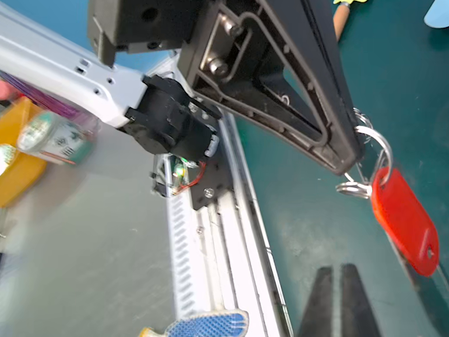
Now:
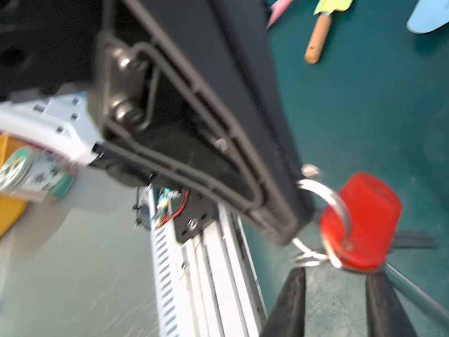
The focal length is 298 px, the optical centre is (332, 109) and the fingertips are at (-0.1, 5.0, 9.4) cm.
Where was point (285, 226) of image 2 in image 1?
[343, 159]
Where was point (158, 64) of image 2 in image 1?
[257, 29]
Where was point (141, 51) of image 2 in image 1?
[248, 18]
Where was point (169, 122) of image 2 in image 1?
[244, 79]
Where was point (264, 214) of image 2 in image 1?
[325, 151]
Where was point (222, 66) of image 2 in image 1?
[306, 34]
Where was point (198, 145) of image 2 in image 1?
[268, 98]
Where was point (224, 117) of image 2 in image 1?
[306, 73]
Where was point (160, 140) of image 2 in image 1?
[239, 91]
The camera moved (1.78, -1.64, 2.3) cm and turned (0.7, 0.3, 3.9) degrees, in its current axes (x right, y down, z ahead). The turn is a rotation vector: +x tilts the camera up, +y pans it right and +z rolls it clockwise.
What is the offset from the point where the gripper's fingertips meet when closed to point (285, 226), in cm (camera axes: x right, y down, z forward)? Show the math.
In image 1: (343, 159)
Lens distortion: small
Without the rotation = (343, 159) rotated by (-0.7, -0.3, -3.9) degrees = (345, 162)
Shift in y = 162 − 226 = -64 px
Pixels from centre = 162 − 109 = 53 px
Depth = (focal length × move down − pixels from centre × move ahead) ÷ shift = (298 × (-1.64) − 53 × 2.3) ÷ (-64) = (-488.72 − 121.9) ÷ (-64) = -610.62 ÷ (-64) = 9.5 cm
Right of the camera ≈ -1.5 cm
Down from the camera ≈ 3.5 cm
From the fingertips = (right, down, depth) − fingertips = (-1.5, 3.5, 9.5) − (-0.1, 5.0, 9.4) = (-1.4, -1.5, 0.1) cm
If I closed now, would that point be between the fingertips? maybe
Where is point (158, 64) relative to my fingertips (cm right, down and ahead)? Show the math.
In image 1: (257, 29)
Lens distortion: small
Without the rotation = (257, 29) rotated by (-0.7, -0.3, -3.9) degrees = (250, 38)
Shift in x = 250 − 158 = 92 px
Pixels from centre = 250 − 332 = -82 px
Depth = (focal length × move right − pixels from centre × move ahead) ÷ shift = (298 × 1.78 − (-82) × 2.3) ÷ 92 = (530.44 − (-188.6)) ÷ 92 = 719.04 ÷ 92 = 7.8 cm
Right of the camera = (x − centre x) × depth ÷ focal length = (158 − 332) × 7.8 ÷ 298 = -4.6 cm
Down from the camera = (y − centre y) × depth ÷ focal length = (64 − 109) × 7.8 ÷ 298 = -1.2 cm
From the fingertips = (right, down, depth) − fingertips = (-4.6, -1.2, 7.8) − (-0.1, 5.0, 9.4) = (-4.5, -6.2, -1.6) cm
If I closed now, would that point be between the fingertips? no
